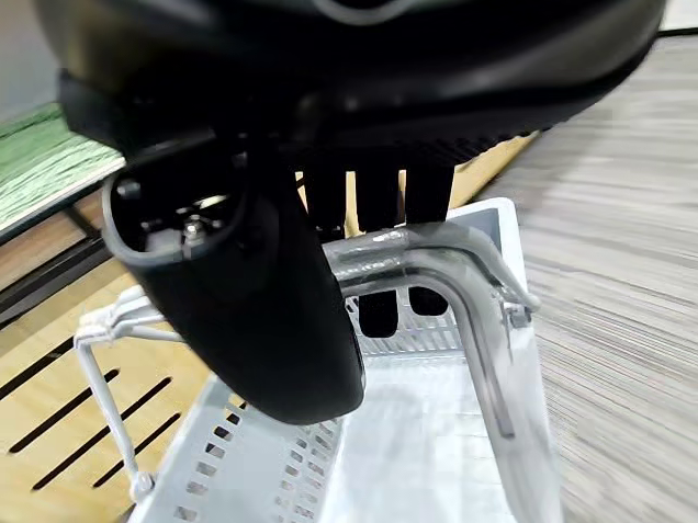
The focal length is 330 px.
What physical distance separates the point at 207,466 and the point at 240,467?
31mm

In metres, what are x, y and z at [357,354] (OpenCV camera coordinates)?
(0.002, 0.024, 0.085)

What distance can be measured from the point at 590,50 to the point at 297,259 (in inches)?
2.19

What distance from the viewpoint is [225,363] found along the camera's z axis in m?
0.07

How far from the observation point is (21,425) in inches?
18.76

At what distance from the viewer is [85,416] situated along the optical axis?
53.2cm

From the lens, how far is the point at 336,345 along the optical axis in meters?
0.08

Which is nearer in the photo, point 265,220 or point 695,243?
point 265,220

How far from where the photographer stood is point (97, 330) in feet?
0.69

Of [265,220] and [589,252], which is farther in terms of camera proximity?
[589,252]

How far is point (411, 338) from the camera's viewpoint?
0.41 meters

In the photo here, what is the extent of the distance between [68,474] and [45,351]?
24.4 cm

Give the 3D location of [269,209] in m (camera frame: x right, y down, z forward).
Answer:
(-0.014, -0.009, 0.058)

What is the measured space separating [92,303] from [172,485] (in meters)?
0.34

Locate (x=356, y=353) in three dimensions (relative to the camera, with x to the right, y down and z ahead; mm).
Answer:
(2, 24, 85)

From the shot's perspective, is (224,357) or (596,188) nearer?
(224,357)

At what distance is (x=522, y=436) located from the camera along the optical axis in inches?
3.66

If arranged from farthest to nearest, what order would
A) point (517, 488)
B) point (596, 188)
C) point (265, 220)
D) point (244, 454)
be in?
point (596, 188) > point (244, 454) > point (517, 488) > point (265, 220)

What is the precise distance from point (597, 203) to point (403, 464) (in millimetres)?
1002

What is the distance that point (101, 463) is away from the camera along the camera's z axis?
569mm

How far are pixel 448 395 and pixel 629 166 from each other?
111.4 cm

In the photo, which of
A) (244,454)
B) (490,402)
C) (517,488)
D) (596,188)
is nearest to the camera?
(490,402)

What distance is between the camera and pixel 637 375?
24.02 inches
